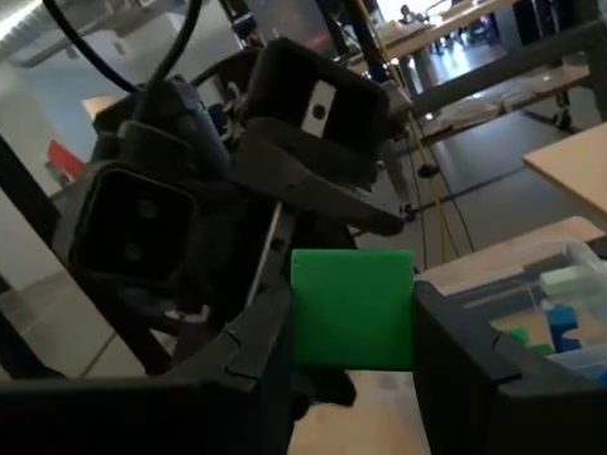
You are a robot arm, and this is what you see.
| estimated depth of the green block at (349, 310) | 96 mm |
| viewer distance to the point at (411, 236) | 2491 mm |
| camera range to the point at (415, 211) | 2714 mm |
